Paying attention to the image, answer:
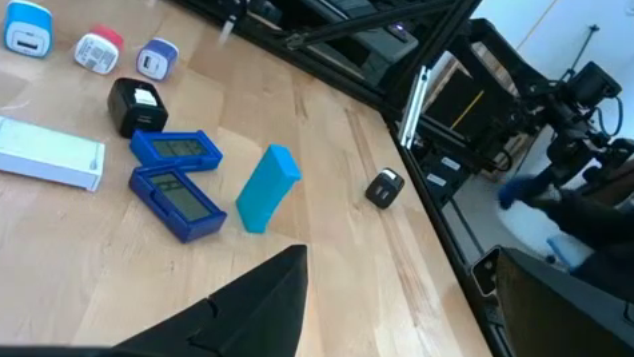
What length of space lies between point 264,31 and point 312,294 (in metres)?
0.52

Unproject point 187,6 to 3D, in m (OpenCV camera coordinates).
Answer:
(-0.190, -0.255, 0.666)

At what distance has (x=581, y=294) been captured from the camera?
0.239 feet

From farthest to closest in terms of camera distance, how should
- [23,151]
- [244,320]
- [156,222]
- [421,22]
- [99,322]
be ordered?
[421,22] > [156,222] > [23,151] > [99,322] > [244,320]

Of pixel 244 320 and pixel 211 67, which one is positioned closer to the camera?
pixel 244 320

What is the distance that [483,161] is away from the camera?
2.853 feet

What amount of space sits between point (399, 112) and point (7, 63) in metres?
0.59

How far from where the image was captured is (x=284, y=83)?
25.41 inches

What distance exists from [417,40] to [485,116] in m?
0.22

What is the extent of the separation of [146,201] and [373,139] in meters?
0.42

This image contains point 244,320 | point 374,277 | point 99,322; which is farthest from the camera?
point 374,277

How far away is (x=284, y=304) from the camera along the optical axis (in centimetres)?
8.5

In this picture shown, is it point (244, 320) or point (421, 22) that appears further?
point (421, 22)

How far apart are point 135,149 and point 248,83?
257 millimetres

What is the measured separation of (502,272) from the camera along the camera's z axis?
9.8 cm

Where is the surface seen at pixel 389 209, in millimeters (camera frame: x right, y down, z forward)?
(86, 37, 508)

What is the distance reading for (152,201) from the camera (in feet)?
1.01

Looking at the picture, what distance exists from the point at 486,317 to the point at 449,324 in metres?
0.06

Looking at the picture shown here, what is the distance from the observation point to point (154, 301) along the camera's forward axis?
0.26m

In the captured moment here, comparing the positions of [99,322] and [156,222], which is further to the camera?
[156,222]

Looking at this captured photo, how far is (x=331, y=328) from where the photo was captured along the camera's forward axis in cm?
30.8

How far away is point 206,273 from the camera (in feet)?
0.95

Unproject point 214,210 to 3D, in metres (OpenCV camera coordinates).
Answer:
(-0.073, 0.023, 0.320)
